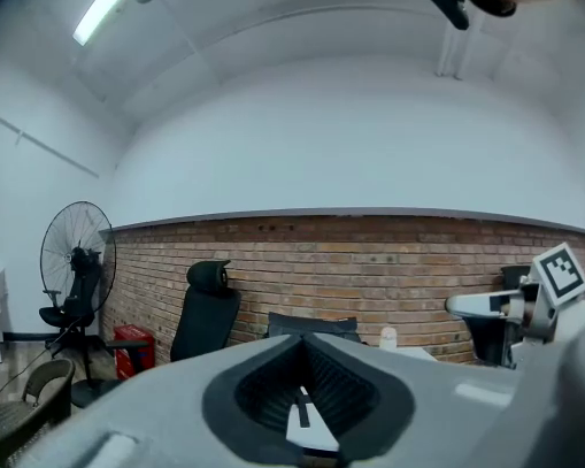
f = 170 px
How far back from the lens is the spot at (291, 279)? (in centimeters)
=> 90.4 cm.
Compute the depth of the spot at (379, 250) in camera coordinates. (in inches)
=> Looks like 32.6 in.
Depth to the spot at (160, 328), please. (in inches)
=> It's about 41.8 in away.
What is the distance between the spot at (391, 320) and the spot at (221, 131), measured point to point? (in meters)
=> I'd say 1.676 m.
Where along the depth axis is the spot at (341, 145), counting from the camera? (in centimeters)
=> Its depth is about 89.6 cm.
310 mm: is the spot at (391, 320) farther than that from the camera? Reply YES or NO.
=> YES.
